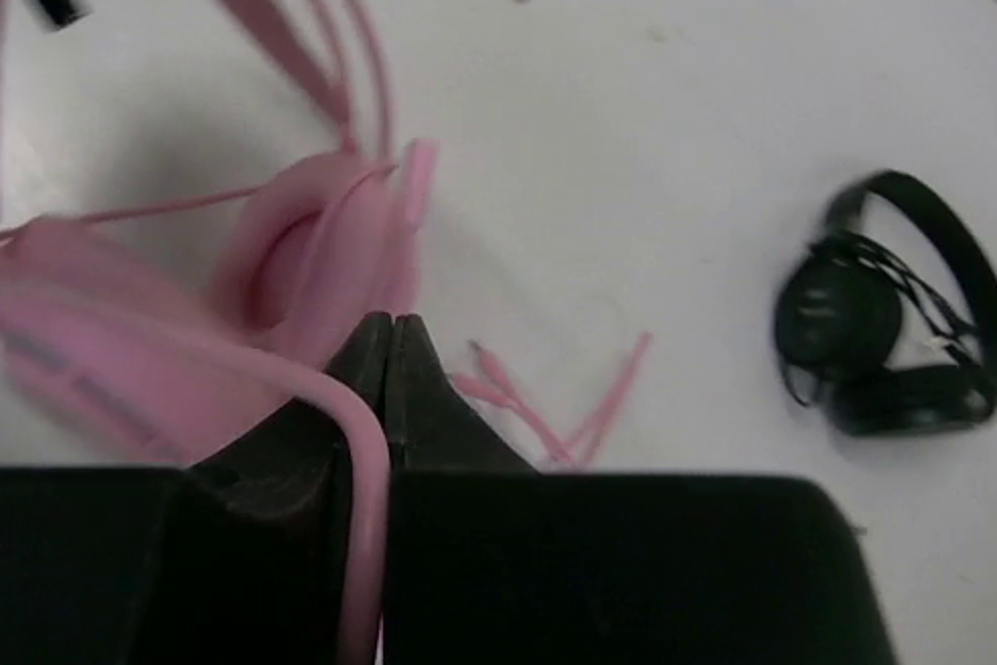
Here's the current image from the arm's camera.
Question: For a two-finger grasp, how wide is the earcup near (921,398)?
1. 2.2 cm
2. 3.3 cm
Answer: 2

Question: Give the depth of the headphones near (839,315) relative to the camera.
1. 42.7 cm
2. 14.3 cm
3. 24.8 cm
4. 73.8 cm
Answer: 1

Question: How far does the camera sit from the earcup near (921,398)?
1. 7.8 cm
2. 41.5 cm
3. 23.8 cm
4. 13.6 cm
Answer: 2

